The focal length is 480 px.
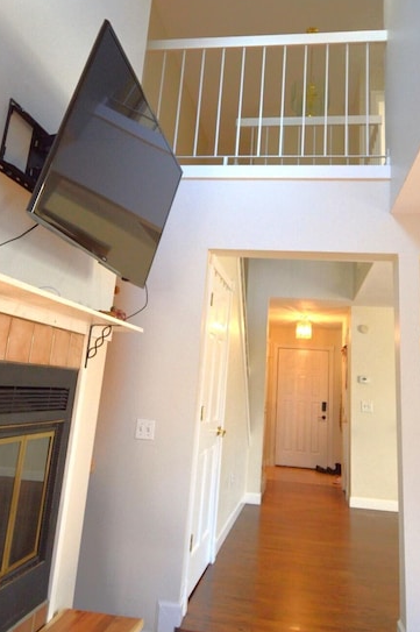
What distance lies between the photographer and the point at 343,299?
5535 millimetres

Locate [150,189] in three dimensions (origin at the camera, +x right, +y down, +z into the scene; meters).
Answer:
(-0.25, -0.56, 2.04)

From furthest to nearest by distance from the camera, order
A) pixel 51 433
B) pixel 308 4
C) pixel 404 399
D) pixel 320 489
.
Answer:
1. pixel 320 489
2. pixel 308 4
3. pixel 404 399
4. pixel 51 433

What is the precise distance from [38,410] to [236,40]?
102 inches

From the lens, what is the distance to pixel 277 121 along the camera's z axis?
10.5 feet

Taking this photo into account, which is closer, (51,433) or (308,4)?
(51,433)

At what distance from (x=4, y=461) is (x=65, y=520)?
559 millimetres

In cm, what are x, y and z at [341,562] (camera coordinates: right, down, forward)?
(98, 179, 380)

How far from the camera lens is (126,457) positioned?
110 inches

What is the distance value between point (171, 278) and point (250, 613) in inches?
74.0

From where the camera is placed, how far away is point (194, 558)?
3.07 meters

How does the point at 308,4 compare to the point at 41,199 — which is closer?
the point at 41,199

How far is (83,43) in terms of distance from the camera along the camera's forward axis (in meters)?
1.96

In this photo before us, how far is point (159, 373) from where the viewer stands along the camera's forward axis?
2.80 metres

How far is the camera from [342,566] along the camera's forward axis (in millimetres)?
3724

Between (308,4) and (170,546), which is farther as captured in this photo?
(308,4)

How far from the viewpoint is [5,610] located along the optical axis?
1.72 m

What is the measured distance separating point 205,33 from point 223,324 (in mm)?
3352

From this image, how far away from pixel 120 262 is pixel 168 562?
164 cm

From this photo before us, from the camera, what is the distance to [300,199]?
2.78 metres

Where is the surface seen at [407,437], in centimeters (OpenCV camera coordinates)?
(102, 60, 254)

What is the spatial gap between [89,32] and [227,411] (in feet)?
9.69

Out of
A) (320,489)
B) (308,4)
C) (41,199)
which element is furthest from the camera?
(320,489)
